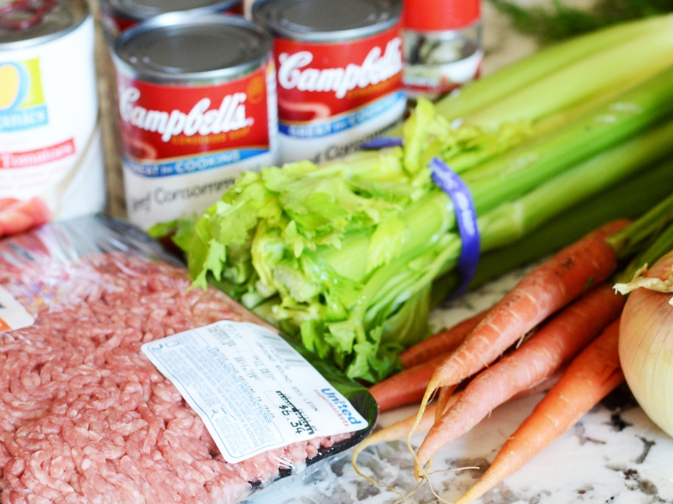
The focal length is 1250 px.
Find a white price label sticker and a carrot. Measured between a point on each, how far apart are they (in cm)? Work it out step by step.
White price label sticker: at (251, 387), depth ≈ 44.6 cm
Carrot: at (529, 308), depth ≈ 49.8 cm
Difference in the image plane ≈ 10.8 cm
Depth difference = 49.8 − 44.6 = 5.2 cm
Straight-line distance = √(difference in the image plane² + depth difference²) = √(10.8² + 5.2²) = 12.0 cm
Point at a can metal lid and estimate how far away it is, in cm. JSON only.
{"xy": [192, 49], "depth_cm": 52.2}
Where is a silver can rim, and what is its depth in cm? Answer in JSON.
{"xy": [190, 76], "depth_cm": 49.5}
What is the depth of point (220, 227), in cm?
47.1
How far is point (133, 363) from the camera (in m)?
0.452
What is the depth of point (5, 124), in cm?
49.7
